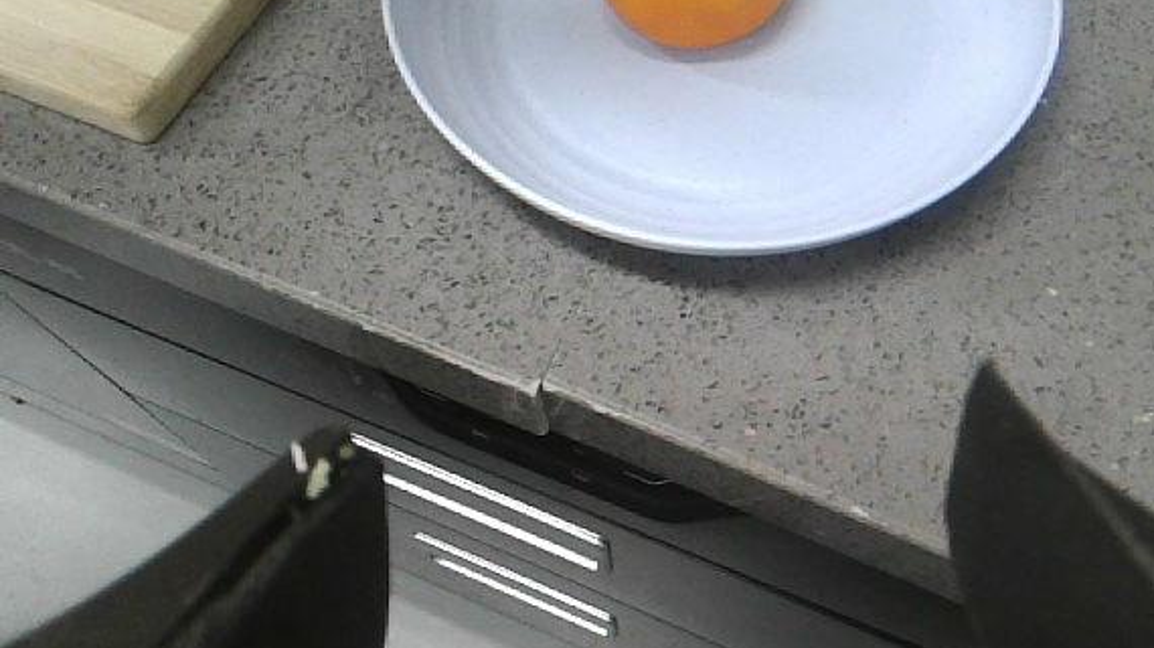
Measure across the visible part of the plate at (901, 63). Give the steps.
Physical span ≈ 22.2 cm
Edges: (383, 5), (1059, 5)
Apparent span = 1059 − 383 = 676 px
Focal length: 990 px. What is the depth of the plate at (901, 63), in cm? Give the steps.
Depth = focal length × physical span ÷ apparent span = 990 × 22.2 ÷ 676 = 32.5 cm
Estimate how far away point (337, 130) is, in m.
0.34
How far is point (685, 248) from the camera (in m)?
0.28
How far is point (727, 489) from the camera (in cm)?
29.6
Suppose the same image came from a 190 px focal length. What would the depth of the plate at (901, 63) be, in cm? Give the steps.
Depth = focal length × physical span ÷ apparent span = 190 × 22.2 ÷ 676 = 6.2 cm
